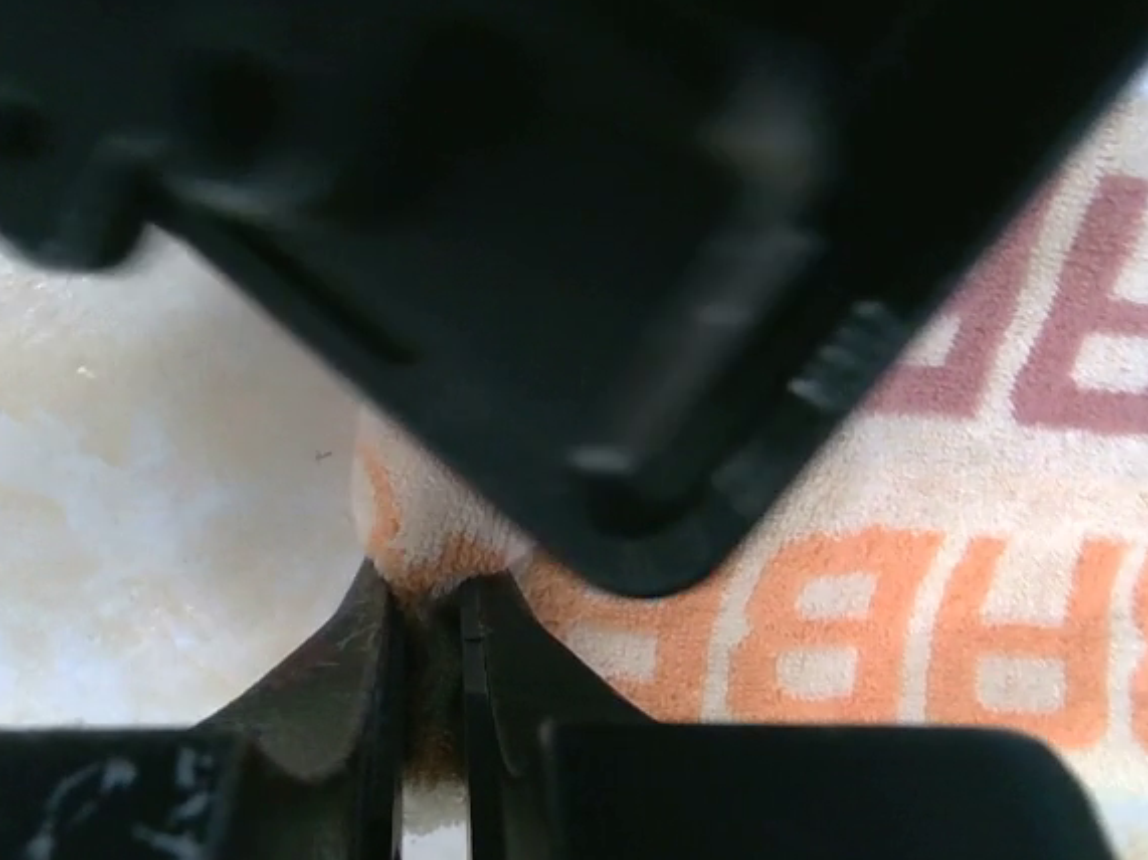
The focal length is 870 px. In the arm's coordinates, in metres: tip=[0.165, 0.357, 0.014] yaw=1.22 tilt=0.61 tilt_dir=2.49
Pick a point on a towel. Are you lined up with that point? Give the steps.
Towel: at (1028, 563)
Spot straight below the gripper: (446, 559)
Gap right in the image ≈ 0.106 m
Gap up in the image ≈ -0.004 m
Image right, in the arm's axes = (cos(yaw), sin(yaw)) = (cos(1.22), sin(1.22)) = (0.344, 0.939)
Image up, in the arm's axes = (-sin(yaw), cos(yaw)) = (-0.939, 0.344)
Move = gap right · image right + gap up · image up = 0.106 · (0.344, 0.939) + (-0.004) · (-0.939, 0.344) = (0.040, 0.098) m
New position = tip + move = (0.165, 0.357) + (0.040, 0.098) = (0.205, 0.455) m
Distance to move = √(0.040² + 0.098²) = 0.106 m
Lined up (within 0.02 m)? 0.106 ≥ 0.02, so no
